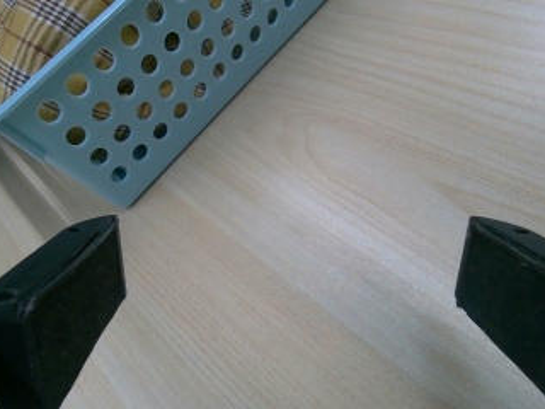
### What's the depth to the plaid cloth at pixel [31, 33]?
0.142 metres.

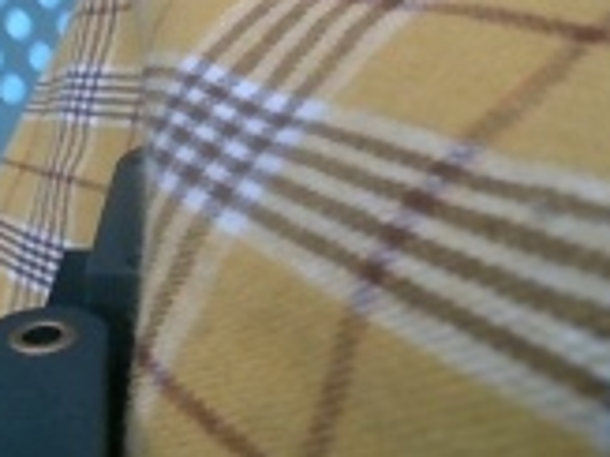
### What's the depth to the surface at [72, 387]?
0.074 metres.

